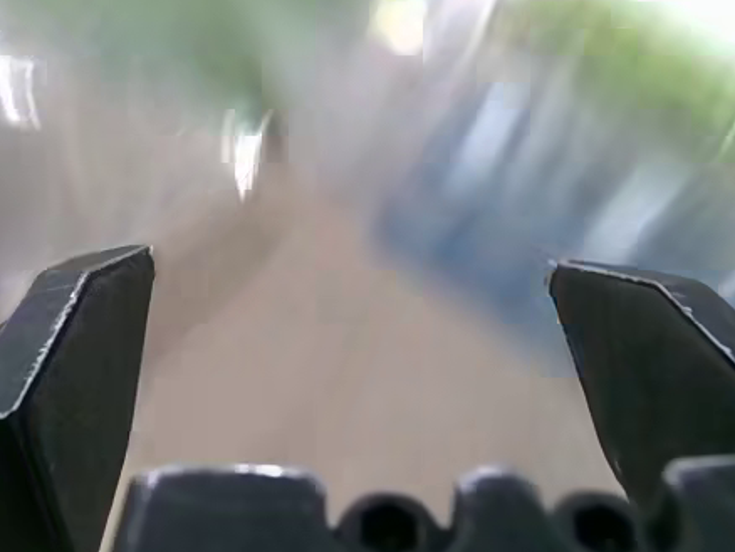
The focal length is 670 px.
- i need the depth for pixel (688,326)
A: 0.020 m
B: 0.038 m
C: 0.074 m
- C
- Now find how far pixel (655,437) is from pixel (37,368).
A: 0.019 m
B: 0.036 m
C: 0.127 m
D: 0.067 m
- D
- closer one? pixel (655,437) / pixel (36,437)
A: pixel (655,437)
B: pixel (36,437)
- B
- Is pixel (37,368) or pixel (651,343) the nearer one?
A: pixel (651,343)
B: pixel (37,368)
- B
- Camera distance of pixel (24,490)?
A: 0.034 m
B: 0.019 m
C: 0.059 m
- C
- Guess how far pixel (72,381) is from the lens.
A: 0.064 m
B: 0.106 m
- A
